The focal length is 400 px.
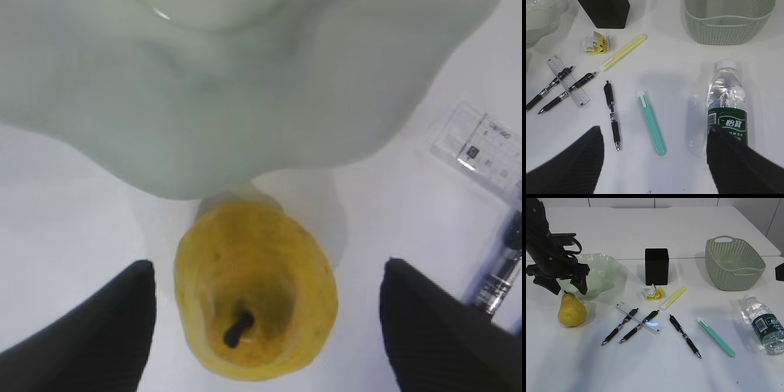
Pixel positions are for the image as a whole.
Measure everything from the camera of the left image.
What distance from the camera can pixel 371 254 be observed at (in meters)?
0.21

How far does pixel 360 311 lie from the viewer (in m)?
0.21

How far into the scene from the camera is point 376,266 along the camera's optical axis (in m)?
0.21

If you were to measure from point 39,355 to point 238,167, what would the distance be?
133 millimetres

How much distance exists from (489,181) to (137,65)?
0.18m

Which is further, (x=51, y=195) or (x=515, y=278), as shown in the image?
(x=515, y=278)

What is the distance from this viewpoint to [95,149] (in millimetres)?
189

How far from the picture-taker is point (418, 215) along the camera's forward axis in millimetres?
208

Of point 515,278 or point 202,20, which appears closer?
point 202,20

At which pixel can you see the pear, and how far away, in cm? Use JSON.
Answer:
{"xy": [254, 302], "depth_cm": 12.8}

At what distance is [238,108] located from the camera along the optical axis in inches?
7.51

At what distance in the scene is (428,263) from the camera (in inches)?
8.38

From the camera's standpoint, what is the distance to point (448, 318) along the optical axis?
8.5 centimetres

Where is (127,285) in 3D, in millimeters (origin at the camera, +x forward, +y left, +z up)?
(99, 33, -25)

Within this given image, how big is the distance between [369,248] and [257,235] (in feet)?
0.26

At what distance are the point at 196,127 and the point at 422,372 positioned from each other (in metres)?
0.14

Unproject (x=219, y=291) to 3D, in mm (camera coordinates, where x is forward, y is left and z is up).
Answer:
(133, 14, -36)

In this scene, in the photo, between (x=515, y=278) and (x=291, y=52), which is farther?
(x=515, y=278)
